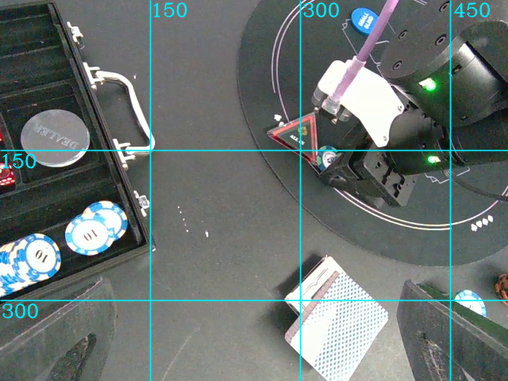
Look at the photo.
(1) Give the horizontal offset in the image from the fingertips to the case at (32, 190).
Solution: left 20.7 centimetres
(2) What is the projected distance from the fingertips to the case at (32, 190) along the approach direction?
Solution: 18.0 centimetres
